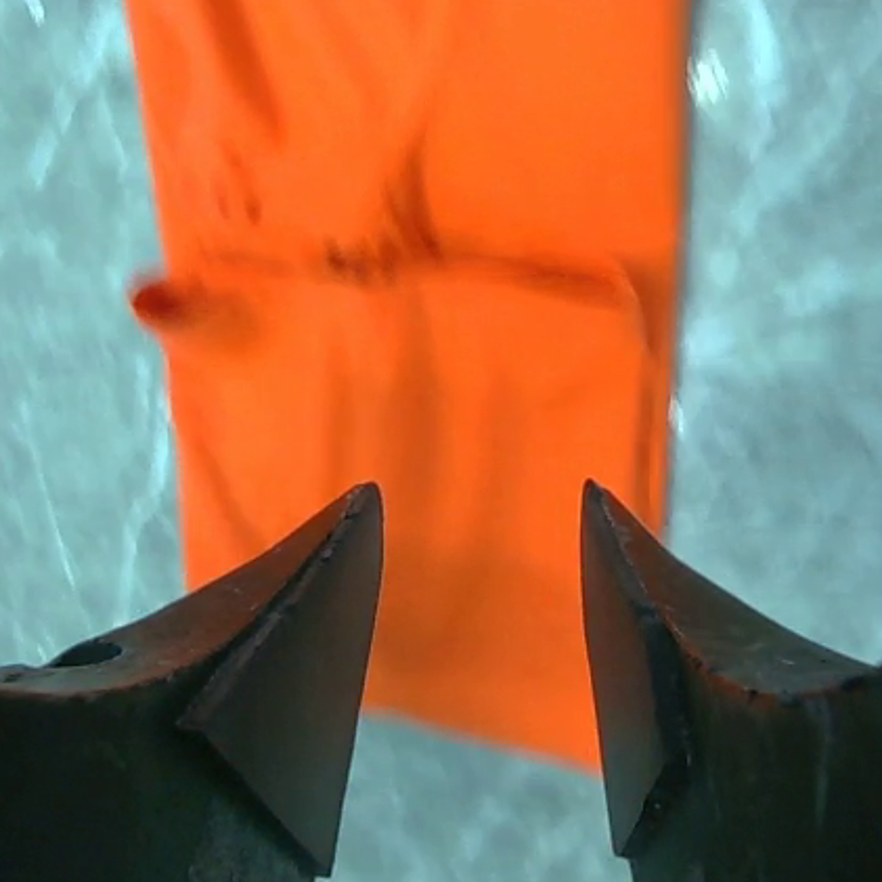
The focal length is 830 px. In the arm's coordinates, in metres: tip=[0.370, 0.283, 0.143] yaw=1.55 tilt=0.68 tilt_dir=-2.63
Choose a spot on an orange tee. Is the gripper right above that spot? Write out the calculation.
Orange tee: at (413, 109)
Spot straight below the gripper: (647, 352)
Error right in the image ~ -0.078 m
Error up in the image ~ 0.073 m
Image right, in the arm's axes = (cos(yaw), sin(yaw)) = (cos(1.55), sin(1.55)) = (0.021, 1.000)
Image up, in the arm's axes = (-sin(yaw), cos(yaw)) = (-1.000, 0.021)
Move = error right * image right + error up * image up = -0.078 * (0.021, 1.000) + 0.073 * (-1.000, 0.021) = (-0.075, -0.076) m
Goal = tip + move = (0.370, 0.283) + (-0.075, -0.076) = (0.295, 0.207) m
Length of the move = sqrt((-0.075)**2 + (-0.076)**2) = 0.107 m
Lined up (within 0.02 m)? 0.107 >= 0.02, so no
